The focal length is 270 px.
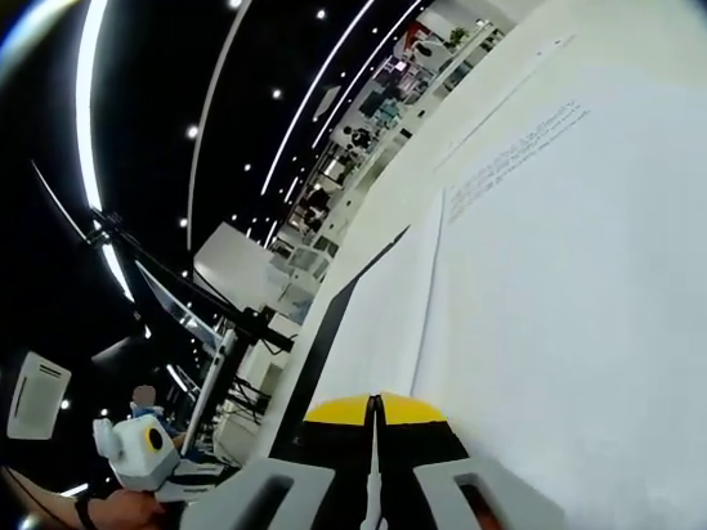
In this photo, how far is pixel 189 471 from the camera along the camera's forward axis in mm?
186

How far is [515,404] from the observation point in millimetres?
73

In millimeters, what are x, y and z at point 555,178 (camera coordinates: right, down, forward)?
(109, -50, 114)

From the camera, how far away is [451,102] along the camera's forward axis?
632 mm

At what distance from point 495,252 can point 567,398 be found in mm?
94

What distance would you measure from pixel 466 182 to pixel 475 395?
0.189m

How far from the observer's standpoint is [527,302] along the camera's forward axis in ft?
0.314

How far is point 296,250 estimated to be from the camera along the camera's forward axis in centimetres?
332.1

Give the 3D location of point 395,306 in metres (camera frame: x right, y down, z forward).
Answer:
(0.036, 0.035, 0.225)

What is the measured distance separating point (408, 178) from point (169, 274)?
1.728 feet

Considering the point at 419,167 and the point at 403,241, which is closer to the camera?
the point at 403,241

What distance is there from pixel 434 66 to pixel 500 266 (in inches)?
181.23

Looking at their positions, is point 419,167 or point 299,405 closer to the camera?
point 299,405

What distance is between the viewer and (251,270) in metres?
4.427

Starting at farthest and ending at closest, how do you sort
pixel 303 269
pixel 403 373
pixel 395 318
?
pixel 303 269
pixel 395 318
pixel 403 373

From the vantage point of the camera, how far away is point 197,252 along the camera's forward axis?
4.360 m

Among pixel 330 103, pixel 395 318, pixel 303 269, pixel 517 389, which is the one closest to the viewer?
pixel 517 389

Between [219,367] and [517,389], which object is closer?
[517,389]

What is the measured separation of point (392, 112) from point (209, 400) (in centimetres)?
587.7

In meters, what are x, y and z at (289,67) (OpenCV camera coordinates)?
(-1.064, -3.141, 3.406)

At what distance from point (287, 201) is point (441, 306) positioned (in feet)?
19.686

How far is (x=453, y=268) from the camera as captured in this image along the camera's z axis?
170 millimetres

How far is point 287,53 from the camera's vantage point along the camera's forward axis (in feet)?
10.139
